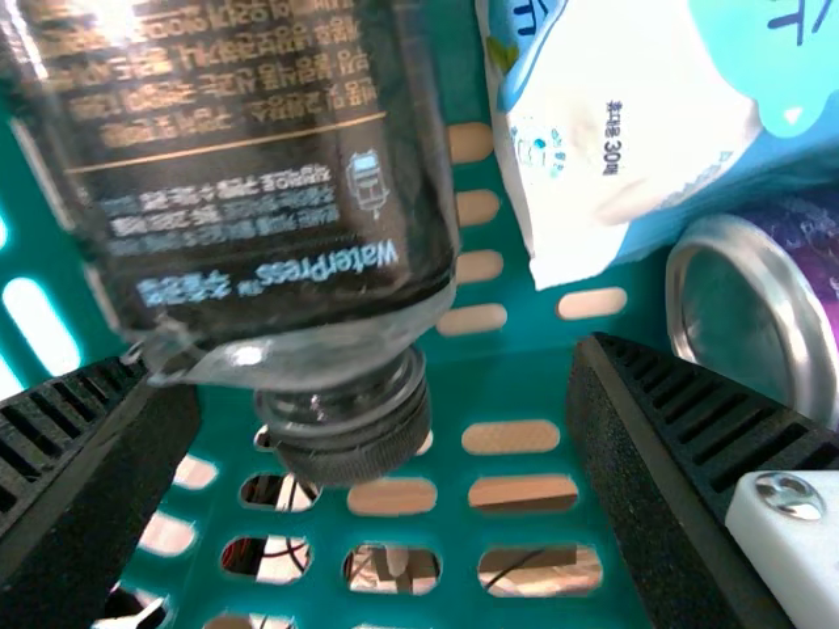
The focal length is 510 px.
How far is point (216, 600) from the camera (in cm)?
11.2
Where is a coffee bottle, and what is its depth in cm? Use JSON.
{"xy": [249, 184], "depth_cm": 6.9}
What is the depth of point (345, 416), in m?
0.104
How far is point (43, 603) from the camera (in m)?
0.067
